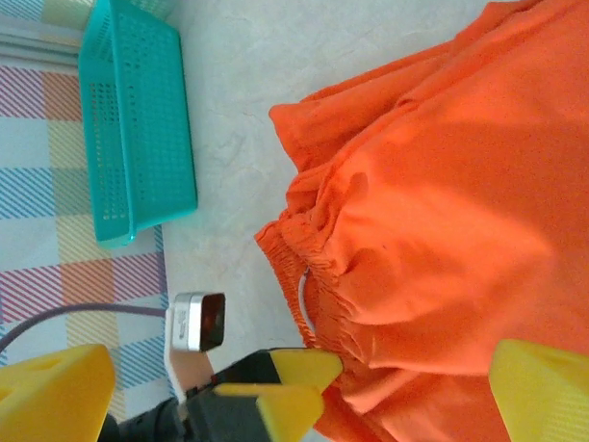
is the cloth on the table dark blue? No, the cloth is bright orange.
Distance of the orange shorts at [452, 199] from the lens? I'd estimate 17.5 cm.
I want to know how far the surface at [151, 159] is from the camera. That's 50.0 cm.
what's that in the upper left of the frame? It's a teal plastic basket with small holes in its sides.
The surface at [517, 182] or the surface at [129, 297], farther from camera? The surface at [129, 297], it's more distant.
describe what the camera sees An orange garment with a gathered waistband lies on a pale surface near a teal plastic basket and a checked cloth, with yellow-tipped gripper parts in view.
